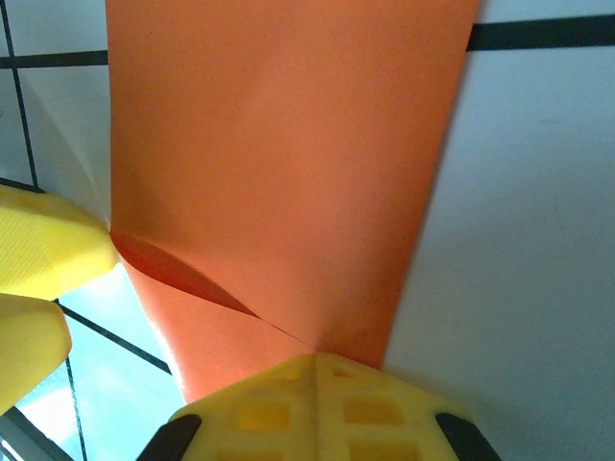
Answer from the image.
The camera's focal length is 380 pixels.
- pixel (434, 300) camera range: 7.4 cm
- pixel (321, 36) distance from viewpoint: 7.3 cm
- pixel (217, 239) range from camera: 10.2 cm
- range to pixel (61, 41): 11.9 cm
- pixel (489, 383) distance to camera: 7.3 cm
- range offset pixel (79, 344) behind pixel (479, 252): 9.8 cm
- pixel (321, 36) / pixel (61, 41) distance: 9.5 cm
